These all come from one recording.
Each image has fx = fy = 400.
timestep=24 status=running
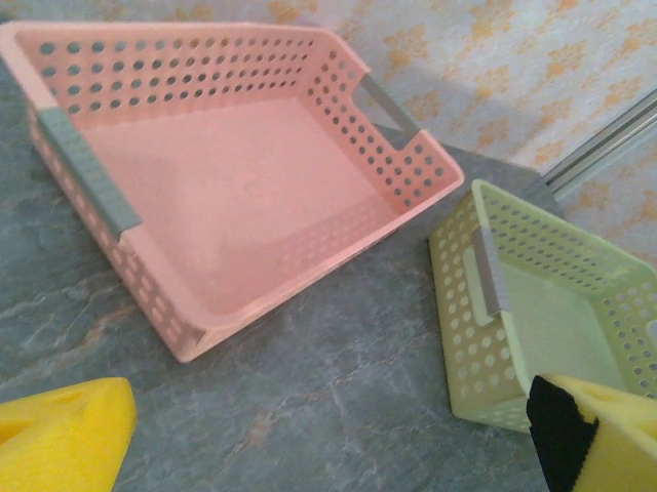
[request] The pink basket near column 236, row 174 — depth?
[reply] 348 mm or so.
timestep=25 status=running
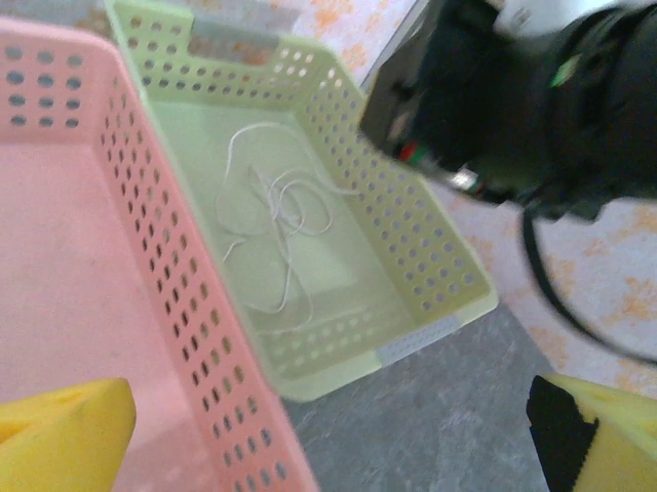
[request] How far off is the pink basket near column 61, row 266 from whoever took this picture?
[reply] It's roughly 237 mm from the lens.
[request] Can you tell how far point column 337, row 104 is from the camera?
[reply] That's 396 mm.
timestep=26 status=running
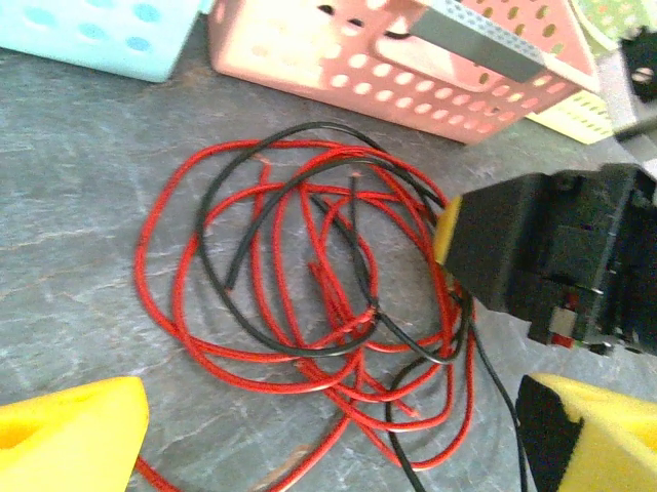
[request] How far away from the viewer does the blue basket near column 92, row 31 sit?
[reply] Estimated at 137 mm.
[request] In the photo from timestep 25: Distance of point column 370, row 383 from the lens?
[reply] 304 mm.
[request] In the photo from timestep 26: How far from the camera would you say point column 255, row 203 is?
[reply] The depth is 177 mm.
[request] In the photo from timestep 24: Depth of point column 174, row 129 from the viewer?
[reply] I'd say 342 mm.
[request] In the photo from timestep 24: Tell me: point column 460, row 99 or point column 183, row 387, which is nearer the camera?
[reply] Point column 183, row 387 is the nearer one.
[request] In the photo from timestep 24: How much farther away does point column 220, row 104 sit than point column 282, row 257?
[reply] The gap is 56 mm.
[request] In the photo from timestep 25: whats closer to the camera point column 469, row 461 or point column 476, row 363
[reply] That's point column 469, row 461.
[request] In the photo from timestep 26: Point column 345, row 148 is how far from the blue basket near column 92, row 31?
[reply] They're about 116 mm apart.
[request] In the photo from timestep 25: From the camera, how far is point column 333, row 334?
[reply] 308 mm from the camera.
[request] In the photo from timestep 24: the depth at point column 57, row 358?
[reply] Depth: 217 mm.
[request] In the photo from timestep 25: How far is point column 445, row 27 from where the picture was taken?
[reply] Point column 445, row 27 sits about 146 mm away.
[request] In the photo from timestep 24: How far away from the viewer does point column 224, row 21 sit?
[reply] I'd say 376 mm.
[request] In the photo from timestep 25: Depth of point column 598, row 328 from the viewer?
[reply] Somewhere near 449 mm.
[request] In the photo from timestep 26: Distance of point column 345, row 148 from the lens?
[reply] Close to 206 mm.
